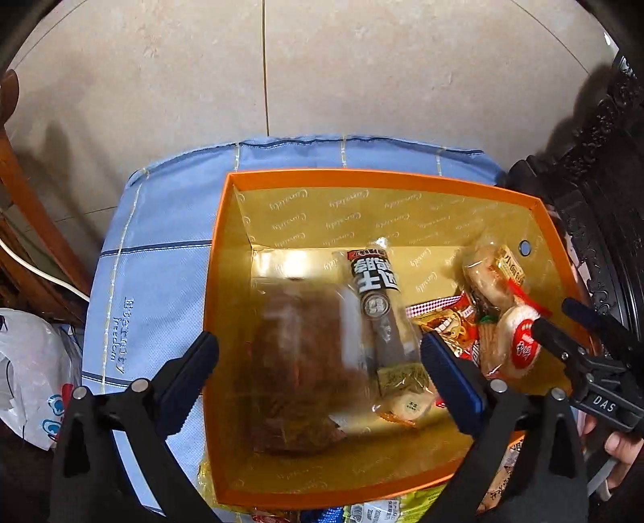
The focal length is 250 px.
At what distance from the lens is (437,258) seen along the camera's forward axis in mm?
283

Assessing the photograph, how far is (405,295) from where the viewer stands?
260 millimetres

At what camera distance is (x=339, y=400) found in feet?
0.596

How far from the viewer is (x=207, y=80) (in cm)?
21.3

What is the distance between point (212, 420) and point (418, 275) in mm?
251

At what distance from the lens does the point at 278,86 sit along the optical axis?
0.239 m

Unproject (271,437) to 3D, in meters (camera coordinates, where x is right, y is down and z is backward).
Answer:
(-0.040, 0.144, -0.168)

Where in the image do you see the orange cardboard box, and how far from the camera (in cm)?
[362,177], 18.3 cm

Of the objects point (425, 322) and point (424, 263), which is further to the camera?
point (424, 263)

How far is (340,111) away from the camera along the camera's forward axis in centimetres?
28.0

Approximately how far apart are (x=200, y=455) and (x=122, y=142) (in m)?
0.427

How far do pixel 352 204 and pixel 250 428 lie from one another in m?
0.214

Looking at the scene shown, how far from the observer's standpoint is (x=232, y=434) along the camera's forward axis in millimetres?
129

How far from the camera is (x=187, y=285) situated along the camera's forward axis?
244 millimetres

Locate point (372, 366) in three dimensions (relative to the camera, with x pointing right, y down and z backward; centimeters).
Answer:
(4.2, 7.9, -18.1)

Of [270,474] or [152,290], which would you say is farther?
[152,290]

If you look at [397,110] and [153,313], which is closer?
[153,313]
